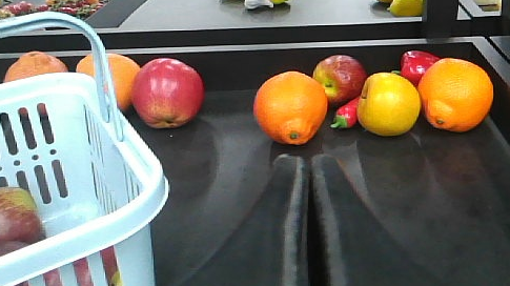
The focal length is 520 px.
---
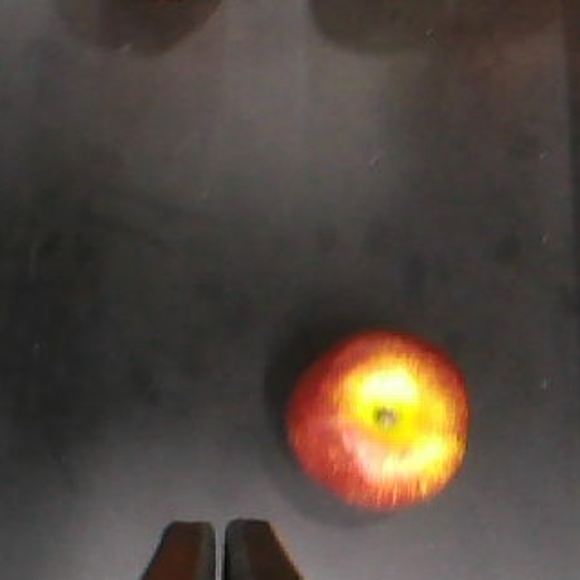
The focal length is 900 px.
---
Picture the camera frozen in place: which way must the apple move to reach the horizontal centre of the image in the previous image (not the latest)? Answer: right
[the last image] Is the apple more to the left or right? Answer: right
